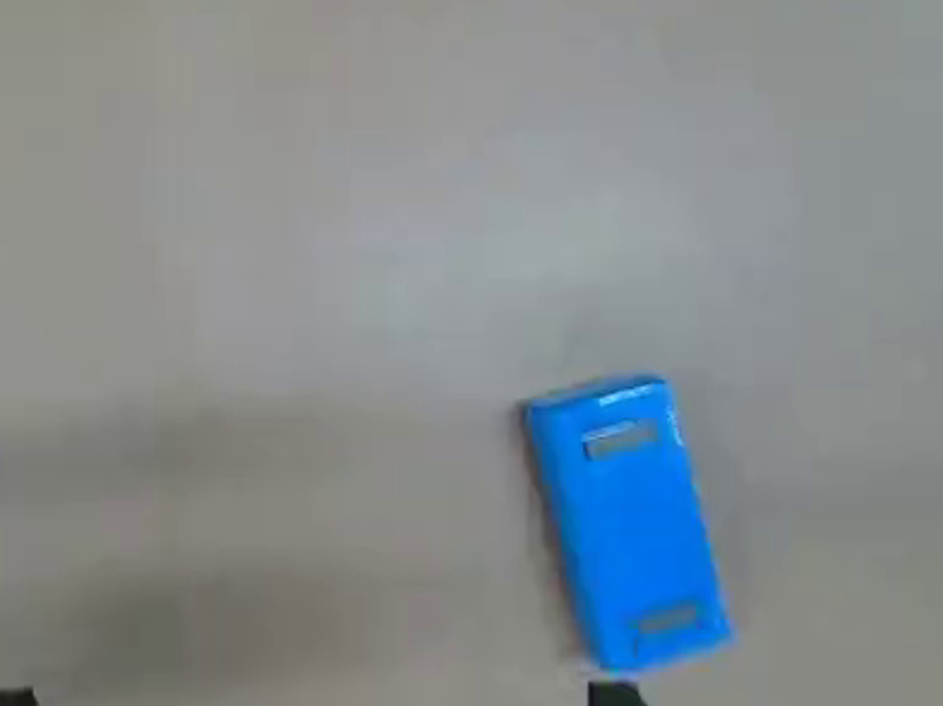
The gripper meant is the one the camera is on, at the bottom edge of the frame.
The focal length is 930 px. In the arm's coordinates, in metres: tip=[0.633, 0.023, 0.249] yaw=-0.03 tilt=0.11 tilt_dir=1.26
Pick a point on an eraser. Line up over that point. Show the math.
Eraser: pixel (627, 522)
Spot straight below the gripper: (337, 487)
Gap right in the picture ~ 0.113 m
Gap up in the picture ~ -0.010 m
Picture right, in the arm's axes = (cos(yaw), sin(yaw)) = (cos(-0.03), sin(-0.03)) = (1.000, -0.030)
Picture up, in the arm's axes = (-sin(yaw), cos(yaw)) = (0.030, 1.000)
Move = gap right * picture right + gap up * picture up = 0.113 * (1.000, -0.030) + (-0.010) * (0.030, 1.000) = (0.113, -0.013) m
Goal = tip + move = (0.633, 0.023) + (0.113, -0.013) = (0.746, 0.010) m
Length of the move = sqrt(0.113**2 + (-0.013)**2) = 0.114 m
Already lined up (within 0.02 m)? 0.114 >= 0.02, so no
